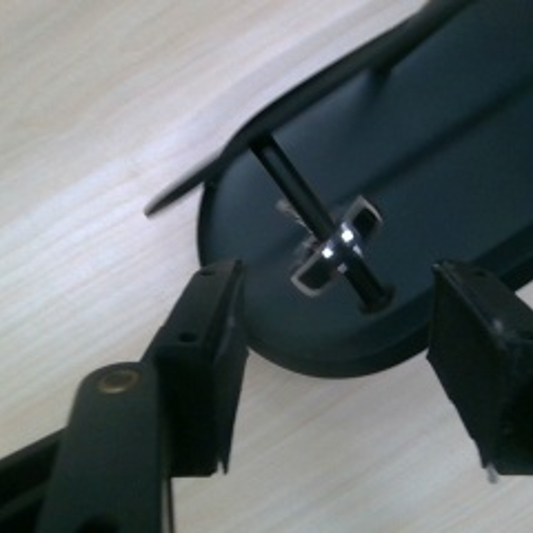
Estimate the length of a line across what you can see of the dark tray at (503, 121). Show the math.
Physical size ≈ 16.2 cm
Edge pixels: (376, 41), (529, 279)
Size in the image = √((529 - 376)² + (279 - 41)²) = 283 px
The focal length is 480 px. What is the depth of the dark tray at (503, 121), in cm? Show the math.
Distance = focal length · physical size / size in the image = 480 · 16.2 / 283 = 27.5 cm
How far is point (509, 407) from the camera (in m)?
0.073
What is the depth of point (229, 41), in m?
0.261
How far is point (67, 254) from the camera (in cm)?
26.4
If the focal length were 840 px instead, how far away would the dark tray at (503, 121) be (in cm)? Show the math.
Distance = focal length · physical size / size in the image = 840 · 16.2 / 283 = 48.1 cm
